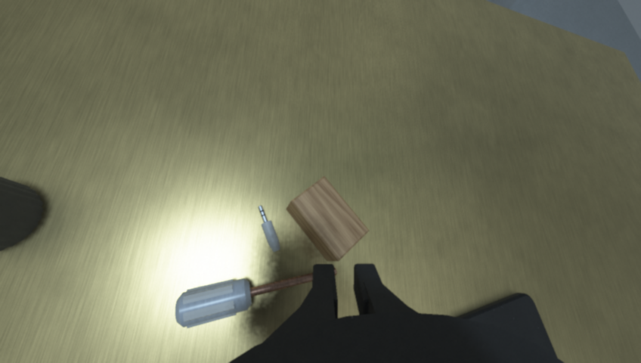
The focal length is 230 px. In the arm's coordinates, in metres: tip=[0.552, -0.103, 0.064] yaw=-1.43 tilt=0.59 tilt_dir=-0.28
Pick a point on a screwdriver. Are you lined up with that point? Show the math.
Screwdriver: at (224, 299)
Spot straight below the gripper: (303, 270)
Offset right in the image ~ -0.054 m
Offset up in the image ~ -0.015 m
Image right, in the arm's axes = (cos(yaw), sin(yaw)) = (cos(-1.43), sin(-1.43)) = (0.140, -0.990)
Image up, in the arm's axes = (-sin(yaw), cos(yaw)) = (0.990, 0.140)
Move = offset right * image right + offset up * image up = -0.054 * (0.140, -0.990) + (-0.015) * (0.990, 0.140) = (-0.022, 0.051) m
Target = tip + move = (0.552, -0.103) + (-0.022, 0.051) = (0.530, -0.052) m
Distance to move = sqrt((-0.022)**2 + 0.051**2) = 0.056 m
Lined up (within 0.02 m)? 0.056 >= 0.02, so no
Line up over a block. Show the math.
Block: at (326, 220)
Spot straight below the gripper: (303, 270)
Offset right in the image ~ 0.010 m
Offset up in the image ~ 0.035 m
Image right, in the arm's axes = (cos(yaw), sin(yaw)) = (cos(-1.43), sin(-1.43)) = (0.140, -0.990)
Image up, in the arm's axes = (-sin(yaw), cos(yaw)) = (0.990, 0.140)
Move = offset right * image right + offset up * image up = 0.010 * (0.140, -0.990) + 0.035 * (0.990, 0.140) = (0.036, -0.005) m
Target = tip + move = (0.552, -0.103) + (0.036, -0.005) = (0.588, -0.108) m
Distance to move = sqrt(0.036**2 + (-0.005)**2) = 0.036 m
Already lined up (within 0.02 m)? 0.036 >= 0.02, so no
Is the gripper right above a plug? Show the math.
Plug: at (269, 231)
Spot straight below the gripper: (303, 270)
Offset right in the image ~ -0.028 m
Offset up in the image ~ 0.028 m
Image right, in the arm's axes = (cos(yaw), sin(yaw)) = (cos(-1.43), sin(-1.43)) = (0.140, -0.990)
Image up, in the arm's axes = (-sin(yaw), cos(yaw)) = (0.990, 0.140)
Move = offset right * image right + offset up * image up = -0.028 * (0.140, -0.990) + 0.028 * (0.990, 0.140) = (0.024, 0.032) m
Target = tip + move = (0.552, -0.103) + (0.024, 0.032) = (0.576, -0.071) m
Distance to move = sqrt(0.024**2 + 0.032**2) = 0.040 m
Lined up (within 0.02 m)? 0.040 >= 0.02, so no
